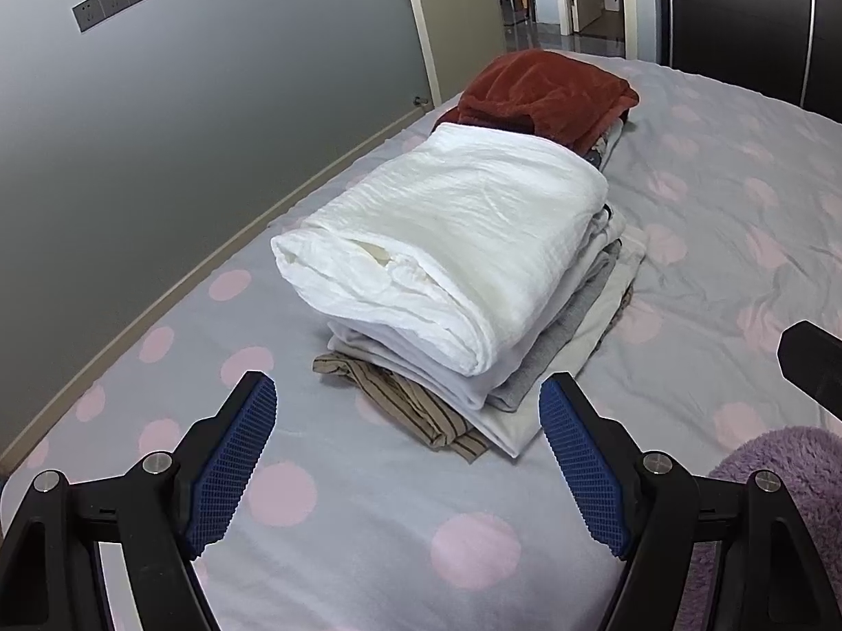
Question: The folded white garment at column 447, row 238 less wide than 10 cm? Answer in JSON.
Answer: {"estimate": false}

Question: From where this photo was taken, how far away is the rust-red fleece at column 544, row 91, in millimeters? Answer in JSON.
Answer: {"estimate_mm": 574}

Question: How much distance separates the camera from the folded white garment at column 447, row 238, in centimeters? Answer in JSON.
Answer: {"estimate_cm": 34.0}

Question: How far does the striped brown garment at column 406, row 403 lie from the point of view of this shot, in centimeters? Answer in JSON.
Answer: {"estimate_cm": 37.0}

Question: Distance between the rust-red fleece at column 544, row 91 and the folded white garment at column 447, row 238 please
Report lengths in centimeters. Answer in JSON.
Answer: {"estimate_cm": 37.5}

